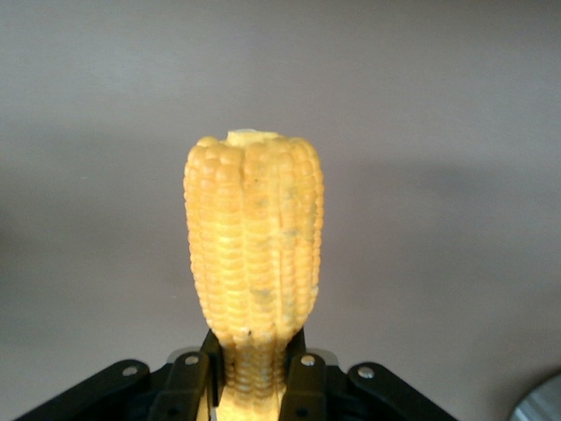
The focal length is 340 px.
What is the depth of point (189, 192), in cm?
11.4
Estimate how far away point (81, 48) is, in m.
0.34
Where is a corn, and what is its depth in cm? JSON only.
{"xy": [254, 183], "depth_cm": 10.8}
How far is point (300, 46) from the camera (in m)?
0.33
